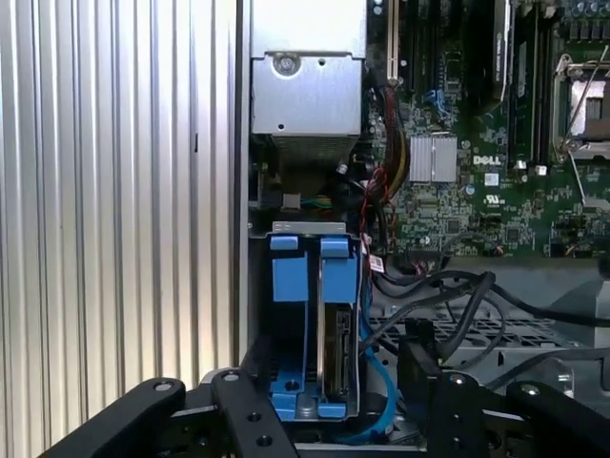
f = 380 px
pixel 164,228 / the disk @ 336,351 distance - 233 millimeters
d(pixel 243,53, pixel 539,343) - 300 millimeters
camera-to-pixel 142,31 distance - 375 millimeters
